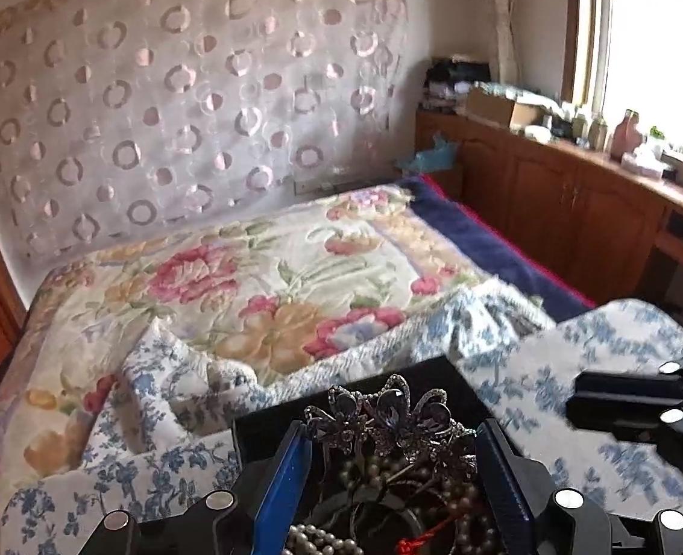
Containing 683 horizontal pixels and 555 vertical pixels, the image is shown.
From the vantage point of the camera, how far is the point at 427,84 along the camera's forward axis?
194.8 centimetres

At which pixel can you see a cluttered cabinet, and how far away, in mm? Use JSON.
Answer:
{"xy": [577, 208], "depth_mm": 1209}

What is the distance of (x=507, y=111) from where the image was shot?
1431mm

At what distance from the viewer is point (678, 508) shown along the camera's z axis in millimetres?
130

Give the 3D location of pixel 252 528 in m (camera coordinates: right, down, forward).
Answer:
(-0.021, 0.052, 0.065)

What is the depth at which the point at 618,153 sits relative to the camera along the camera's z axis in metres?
1.15

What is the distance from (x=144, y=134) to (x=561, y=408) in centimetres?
193.6

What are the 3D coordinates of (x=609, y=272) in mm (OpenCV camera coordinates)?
(986, -57, 1121)

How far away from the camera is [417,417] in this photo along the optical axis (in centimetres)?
11.2

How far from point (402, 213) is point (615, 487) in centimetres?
112.0

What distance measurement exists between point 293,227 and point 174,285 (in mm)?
414

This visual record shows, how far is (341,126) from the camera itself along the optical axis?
6.271ft

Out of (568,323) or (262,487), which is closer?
(262,487)

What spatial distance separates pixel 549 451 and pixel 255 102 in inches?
75.27

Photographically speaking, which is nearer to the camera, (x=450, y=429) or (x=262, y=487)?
(x=262, y=487)

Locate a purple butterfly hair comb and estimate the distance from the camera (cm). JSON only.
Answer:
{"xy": [390, 413], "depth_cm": 11.3}

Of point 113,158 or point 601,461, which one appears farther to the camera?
point 113,158

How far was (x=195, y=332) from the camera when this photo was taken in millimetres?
767

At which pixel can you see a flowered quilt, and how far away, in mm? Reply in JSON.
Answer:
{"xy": [275, 287], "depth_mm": 896}

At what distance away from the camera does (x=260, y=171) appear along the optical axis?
6.241ft

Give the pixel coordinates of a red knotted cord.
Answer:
(417, 546)
